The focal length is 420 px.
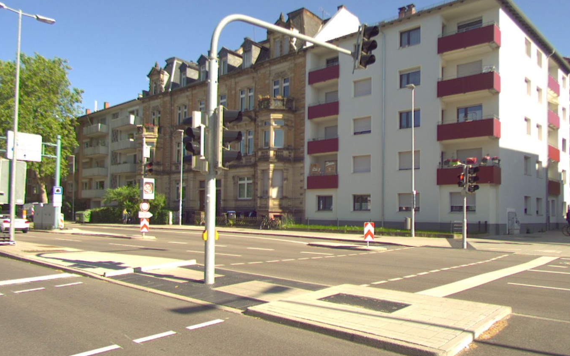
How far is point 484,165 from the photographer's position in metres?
25.0

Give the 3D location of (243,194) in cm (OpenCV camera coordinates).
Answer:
(-392, 155, 3962)

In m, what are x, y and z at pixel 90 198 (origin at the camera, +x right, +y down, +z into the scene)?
(-25.29, 2.71, 55.44)

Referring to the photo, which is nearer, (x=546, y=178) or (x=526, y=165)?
(x=526, y=165)

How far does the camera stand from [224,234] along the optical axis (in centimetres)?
3104

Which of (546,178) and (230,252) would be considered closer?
(230,252)

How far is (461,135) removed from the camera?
85.5 feet

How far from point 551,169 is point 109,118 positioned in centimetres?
5054

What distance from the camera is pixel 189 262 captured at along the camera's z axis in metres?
11.5

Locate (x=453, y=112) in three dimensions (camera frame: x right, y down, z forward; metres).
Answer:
(11.04, -4.19, 27.84)

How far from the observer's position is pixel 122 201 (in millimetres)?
46175

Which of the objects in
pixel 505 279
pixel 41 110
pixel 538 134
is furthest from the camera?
pixel 41 110

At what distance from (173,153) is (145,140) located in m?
3.43

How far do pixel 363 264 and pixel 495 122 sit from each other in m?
17.7

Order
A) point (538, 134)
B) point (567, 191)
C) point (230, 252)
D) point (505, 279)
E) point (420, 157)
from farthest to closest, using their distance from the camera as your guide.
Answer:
point (567, 191) > point (538, 134) > point (420, 157) > point (230, 252) > point (505, 279)

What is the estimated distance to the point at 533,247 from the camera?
58.5 feet

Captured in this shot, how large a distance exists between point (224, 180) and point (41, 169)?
25.8 m

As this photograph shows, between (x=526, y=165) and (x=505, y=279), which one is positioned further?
(x=526, y=165)

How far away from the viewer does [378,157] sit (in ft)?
97.7

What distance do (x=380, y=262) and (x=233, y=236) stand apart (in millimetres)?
17499

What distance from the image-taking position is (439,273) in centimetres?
989

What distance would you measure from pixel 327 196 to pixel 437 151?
9319 mm

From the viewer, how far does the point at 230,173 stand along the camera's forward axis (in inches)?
1581
